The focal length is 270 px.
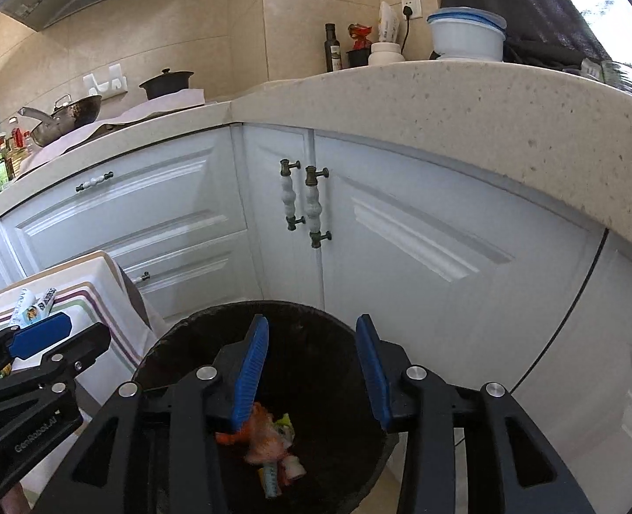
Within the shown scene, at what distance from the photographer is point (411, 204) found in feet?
0.74

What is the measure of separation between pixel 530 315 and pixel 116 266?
21.02 inches

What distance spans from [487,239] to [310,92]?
0.22 meters

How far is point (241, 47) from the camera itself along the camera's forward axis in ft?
2.57

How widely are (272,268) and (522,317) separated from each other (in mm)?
687

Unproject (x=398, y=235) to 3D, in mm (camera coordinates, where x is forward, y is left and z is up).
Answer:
(256, -81, 21)

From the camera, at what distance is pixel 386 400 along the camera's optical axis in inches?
2.79

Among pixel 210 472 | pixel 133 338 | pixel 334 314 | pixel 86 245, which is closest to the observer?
pixel 210 472

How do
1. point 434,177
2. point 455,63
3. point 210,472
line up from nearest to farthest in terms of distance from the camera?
point 210,472 → point 455,63 → point 434,177

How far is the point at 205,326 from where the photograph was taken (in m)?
0.31

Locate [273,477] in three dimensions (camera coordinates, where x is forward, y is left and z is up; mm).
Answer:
(268, 56, -295)

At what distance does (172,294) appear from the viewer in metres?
0.78

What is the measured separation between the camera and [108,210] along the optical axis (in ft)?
1.85

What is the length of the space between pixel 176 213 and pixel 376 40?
2.676 ft

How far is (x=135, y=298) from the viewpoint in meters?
0.40

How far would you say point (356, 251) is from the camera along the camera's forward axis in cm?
33.9

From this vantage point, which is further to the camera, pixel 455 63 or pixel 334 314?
pixel 334 314

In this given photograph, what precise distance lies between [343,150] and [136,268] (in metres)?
0.70

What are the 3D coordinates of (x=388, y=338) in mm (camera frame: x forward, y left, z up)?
(326, -93, -105)

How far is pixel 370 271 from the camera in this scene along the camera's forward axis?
32.1 cm

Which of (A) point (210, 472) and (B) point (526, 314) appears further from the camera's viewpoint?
(B) point (526, 314)

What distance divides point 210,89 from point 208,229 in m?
0.72

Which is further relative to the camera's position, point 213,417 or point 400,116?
point 400,116
